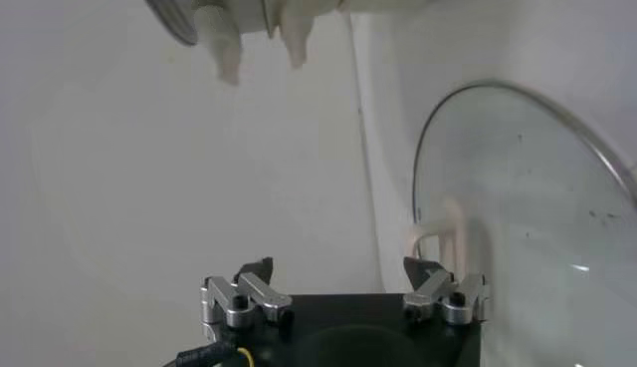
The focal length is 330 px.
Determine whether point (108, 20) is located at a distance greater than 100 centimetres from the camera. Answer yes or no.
no

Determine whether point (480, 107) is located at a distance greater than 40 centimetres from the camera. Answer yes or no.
no

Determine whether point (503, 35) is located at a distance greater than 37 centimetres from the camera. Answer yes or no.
no

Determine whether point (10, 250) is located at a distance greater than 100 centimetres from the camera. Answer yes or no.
no

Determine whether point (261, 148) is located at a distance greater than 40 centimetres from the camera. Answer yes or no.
yes

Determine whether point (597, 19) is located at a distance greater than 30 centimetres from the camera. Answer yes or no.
no

